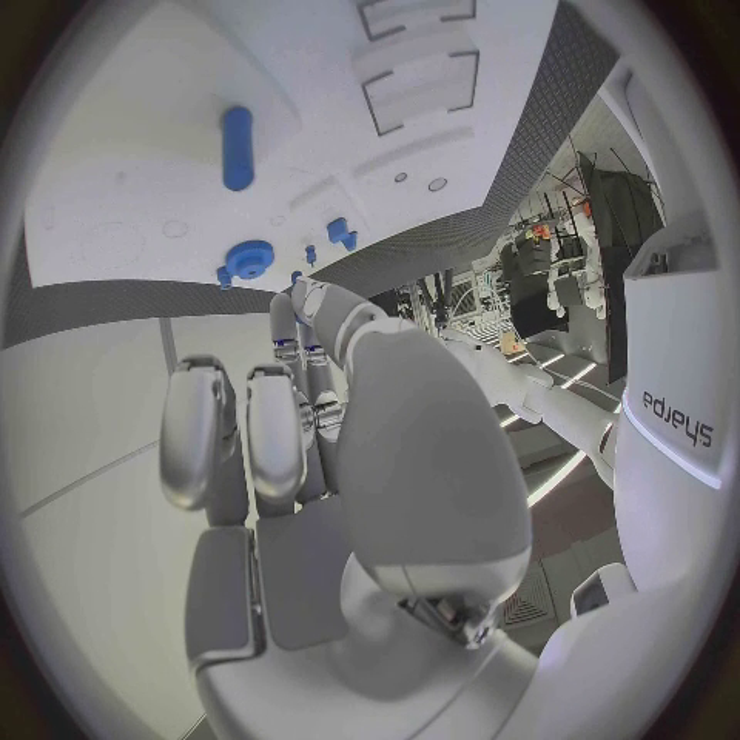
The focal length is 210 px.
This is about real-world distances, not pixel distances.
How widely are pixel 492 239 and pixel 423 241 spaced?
0.203 metres

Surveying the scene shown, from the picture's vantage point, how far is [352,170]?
0.492 feet

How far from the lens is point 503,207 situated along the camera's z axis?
26.0 cm

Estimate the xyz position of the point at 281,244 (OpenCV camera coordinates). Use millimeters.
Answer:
(-102, -124, 229)

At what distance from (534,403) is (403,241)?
17.18 inches

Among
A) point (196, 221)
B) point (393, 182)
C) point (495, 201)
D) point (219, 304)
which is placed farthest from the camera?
point (219, 304)

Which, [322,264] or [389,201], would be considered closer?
[389,201]

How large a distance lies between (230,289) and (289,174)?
21.9cm

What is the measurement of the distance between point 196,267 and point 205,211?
3.60 inches

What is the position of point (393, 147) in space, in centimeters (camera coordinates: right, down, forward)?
(2.5, -14.5, 13.1)

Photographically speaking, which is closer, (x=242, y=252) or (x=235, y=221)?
(x=235, y=221)

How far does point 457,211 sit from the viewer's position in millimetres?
258

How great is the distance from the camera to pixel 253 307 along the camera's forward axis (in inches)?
16.33

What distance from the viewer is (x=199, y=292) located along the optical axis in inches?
9.74

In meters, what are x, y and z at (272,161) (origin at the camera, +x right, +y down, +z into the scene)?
(-0.066, -0.119, 0.112)

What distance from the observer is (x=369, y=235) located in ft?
0.891

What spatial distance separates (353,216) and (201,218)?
163mm

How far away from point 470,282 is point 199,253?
2799 mm

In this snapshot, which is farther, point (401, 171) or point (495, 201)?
point (495, 201)

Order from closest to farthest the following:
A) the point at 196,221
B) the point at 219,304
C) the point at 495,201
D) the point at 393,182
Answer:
the point at 196,221 < the point at 393,182 < the point at 495,201 < the point at 219,304

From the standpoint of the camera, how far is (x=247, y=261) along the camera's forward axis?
0.208 m

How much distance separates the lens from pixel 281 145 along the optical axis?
10.2cm

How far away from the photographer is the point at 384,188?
0.602 feet
